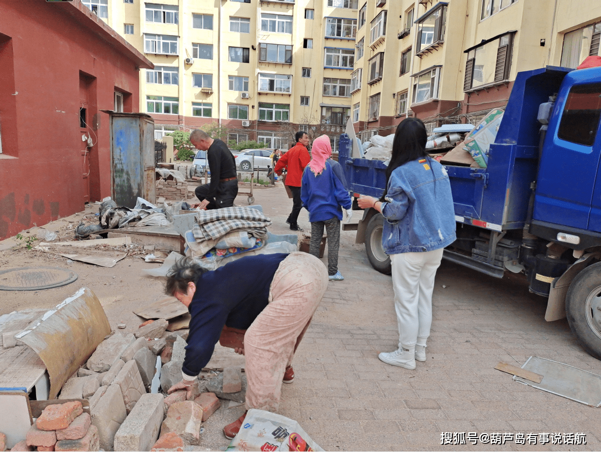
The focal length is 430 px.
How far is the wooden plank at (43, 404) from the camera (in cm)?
240.2
